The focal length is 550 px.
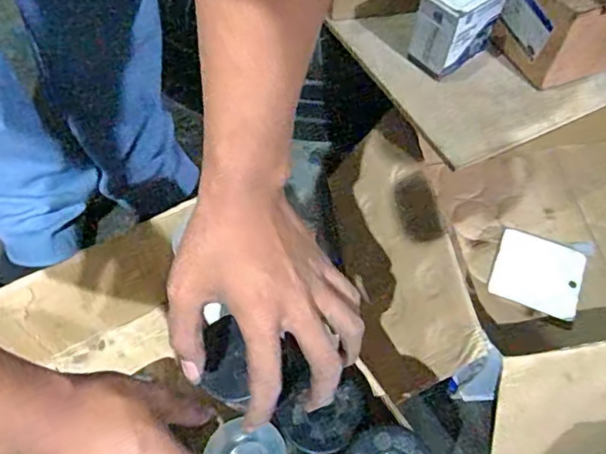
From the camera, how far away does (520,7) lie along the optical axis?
55.3cm

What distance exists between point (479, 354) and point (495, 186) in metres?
0.34

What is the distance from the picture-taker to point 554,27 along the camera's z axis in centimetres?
52.4

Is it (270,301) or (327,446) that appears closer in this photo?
(270,301)

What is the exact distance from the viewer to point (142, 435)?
1.094ft

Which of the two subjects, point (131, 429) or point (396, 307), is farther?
point (396, 307)

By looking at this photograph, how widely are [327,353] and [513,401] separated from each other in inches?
9.81

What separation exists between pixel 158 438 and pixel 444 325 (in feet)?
0.95

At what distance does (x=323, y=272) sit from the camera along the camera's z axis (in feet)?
1.22

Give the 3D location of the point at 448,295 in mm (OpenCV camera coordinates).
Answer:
(143, 67, 522)

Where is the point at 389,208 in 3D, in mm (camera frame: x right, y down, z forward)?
(101, -21, 624)

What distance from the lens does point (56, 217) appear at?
0.64 meters

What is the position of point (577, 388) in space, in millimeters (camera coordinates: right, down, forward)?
(261, 154, 494)

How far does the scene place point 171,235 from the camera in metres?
0.52

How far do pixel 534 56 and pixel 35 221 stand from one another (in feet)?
1.86

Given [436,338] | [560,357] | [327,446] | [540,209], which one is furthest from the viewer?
[540,209]

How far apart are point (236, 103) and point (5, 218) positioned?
432mm

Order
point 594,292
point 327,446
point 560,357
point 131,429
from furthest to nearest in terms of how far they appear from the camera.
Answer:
point 594,292
point 560,357
point 327,446
point 131,429

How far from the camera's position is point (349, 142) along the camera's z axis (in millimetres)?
695

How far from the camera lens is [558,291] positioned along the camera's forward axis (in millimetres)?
627

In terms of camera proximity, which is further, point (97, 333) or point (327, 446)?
point (97, 333)

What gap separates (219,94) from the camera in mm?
310

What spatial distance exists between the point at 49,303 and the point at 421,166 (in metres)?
0.39
